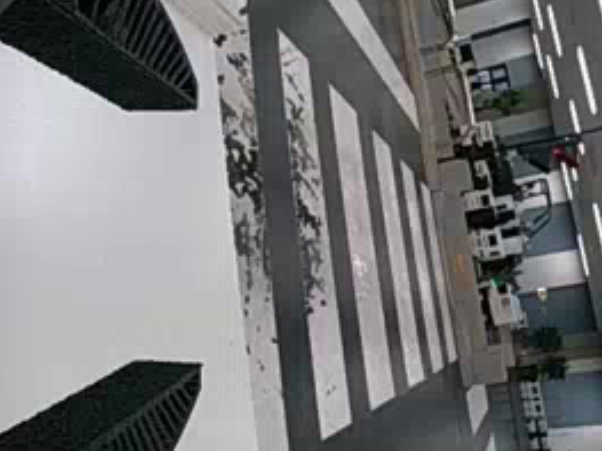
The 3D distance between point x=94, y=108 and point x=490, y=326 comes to 30.8 ft.
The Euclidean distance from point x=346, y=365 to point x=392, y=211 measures 6.4 ft.
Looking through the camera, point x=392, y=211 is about 14.7 ft away.
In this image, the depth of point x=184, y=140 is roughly 2.1 ft.
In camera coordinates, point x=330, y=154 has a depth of 10.9 ft.
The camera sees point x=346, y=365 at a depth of 9.4 ft.
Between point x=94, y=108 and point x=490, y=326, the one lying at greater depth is point x=490, y=326.
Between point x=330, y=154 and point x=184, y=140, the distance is 8.9 ft.
